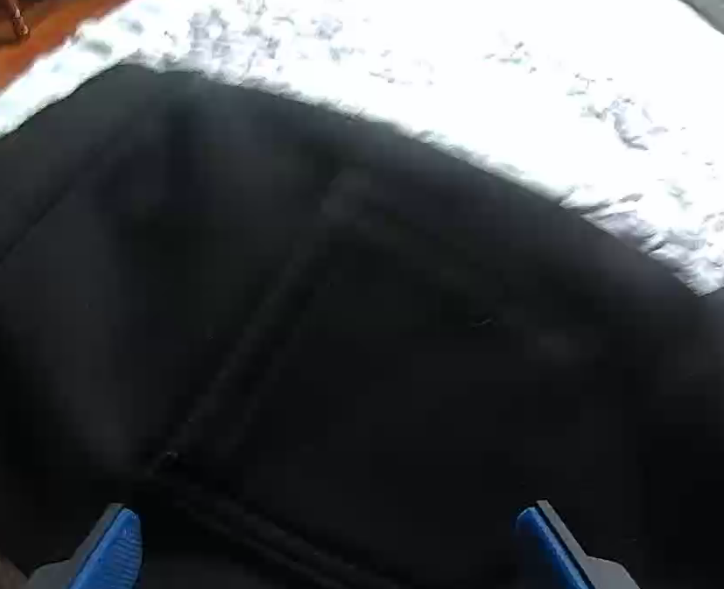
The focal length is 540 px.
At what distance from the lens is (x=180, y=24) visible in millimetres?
344

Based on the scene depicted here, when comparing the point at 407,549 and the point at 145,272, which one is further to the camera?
the point at 145,272

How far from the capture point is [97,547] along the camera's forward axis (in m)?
0.082

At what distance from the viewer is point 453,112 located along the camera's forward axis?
1.002 feet

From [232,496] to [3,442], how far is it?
0.205ft

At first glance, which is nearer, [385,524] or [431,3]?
[385,524]

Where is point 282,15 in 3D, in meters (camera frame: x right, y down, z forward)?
(-0.057, -0.214, 0.368)

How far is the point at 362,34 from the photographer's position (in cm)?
36.3

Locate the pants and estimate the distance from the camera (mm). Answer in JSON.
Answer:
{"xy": [312, 335], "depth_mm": 139}

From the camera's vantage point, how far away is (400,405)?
136mm

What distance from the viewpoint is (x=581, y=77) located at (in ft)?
1.286

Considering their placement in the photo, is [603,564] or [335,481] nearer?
[603,564]

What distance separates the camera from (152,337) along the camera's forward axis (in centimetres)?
13.2

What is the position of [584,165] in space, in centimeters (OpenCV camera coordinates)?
(13.2, -7.9, 29.5)

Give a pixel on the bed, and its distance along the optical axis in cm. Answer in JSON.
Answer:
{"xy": [591, 54], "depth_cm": 45.1}

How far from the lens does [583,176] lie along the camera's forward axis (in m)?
0.287

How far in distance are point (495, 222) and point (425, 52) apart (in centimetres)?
25.3

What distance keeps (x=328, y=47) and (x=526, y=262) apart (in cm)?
25.2

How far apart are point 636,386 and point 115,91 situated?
203 millimetres
